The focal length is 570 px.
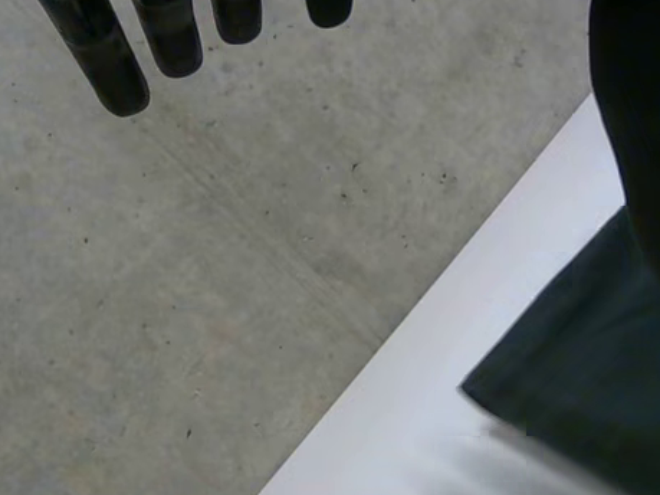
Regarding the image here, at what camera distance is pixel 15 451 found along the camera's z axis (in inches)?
22.05

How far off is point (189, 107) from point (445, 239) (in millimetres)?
342

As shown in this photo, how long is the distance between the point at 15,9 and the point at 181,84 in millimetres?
187

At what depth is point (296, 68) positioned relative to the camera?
67.3cm

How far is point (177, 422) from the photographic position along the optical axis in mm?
600

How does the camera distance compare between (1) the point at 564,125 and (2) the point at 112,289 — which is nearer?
(2) the point at 112,289

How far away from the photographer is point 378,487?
401 millimetres

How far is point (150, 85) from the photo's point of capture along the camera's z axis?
0.628m

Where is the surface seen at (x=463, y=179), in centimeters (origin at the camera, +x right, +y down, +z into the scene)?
(17.0, -8.7, 71.3)

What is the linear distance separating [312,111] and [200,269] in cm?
22.8

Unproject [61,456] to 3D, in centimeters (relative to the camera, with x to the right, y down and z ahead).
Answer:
(-26.8, 20.8, 56.9)

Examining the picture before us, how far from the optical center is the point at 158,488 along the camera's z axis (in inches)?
23.18

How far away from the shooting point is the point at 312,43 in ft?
2.237

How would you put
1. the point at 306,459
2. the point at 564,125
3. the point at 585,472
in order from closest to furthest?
the point at 585,472 < the point at 306,459 < the point at 564,125

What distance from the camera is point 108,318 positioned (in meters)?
0.593

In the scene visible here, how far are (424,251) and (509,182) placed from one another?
15.4 centimetres

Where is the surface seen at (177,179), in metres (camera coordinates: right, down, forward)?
(-0.168, -0.076, 0.625)

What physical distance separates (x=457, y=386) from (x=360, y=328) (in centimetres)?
24.3

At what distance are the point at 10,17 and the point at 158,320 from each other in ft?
1.179

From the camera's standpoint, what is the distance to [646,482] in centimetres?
22.9

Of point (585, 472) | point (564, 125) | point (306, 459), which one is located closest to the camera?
point (585, 472)

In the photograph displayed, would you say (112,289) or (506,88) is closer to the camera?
(112,289)
